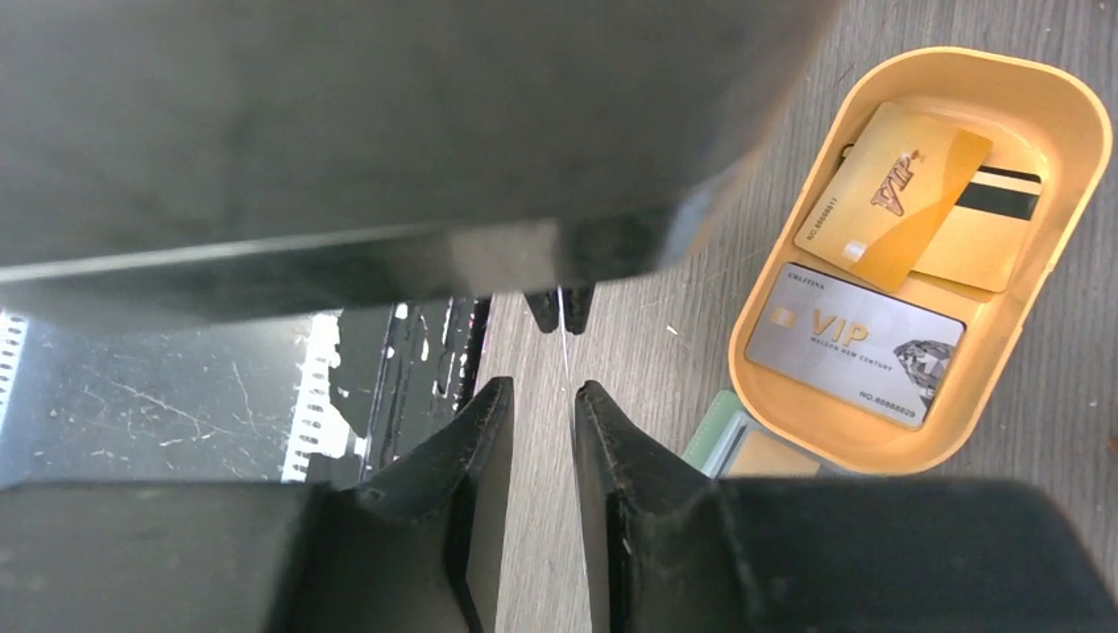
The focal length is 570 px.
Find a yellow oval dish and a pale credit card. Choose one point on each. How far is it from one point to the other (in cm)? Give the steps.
Yellow oval dish: at (1007, 98), depth: about 25.6 cm
Pale credit card: at (852, 342), depth: about 27.9 cm
Offset across the image: about 12.6 cm
Depth offset = 27.9 - 25.6 = 2.3 cm
Total distance = sqrt(offset across the image^2 + depth offset^2) = sqrt(12.6^2 + 2.3^2) = 12.8 cm
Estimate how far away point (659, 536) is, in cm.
4.4
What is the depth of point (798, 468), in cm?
27.1
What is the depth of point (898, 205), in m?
0.28
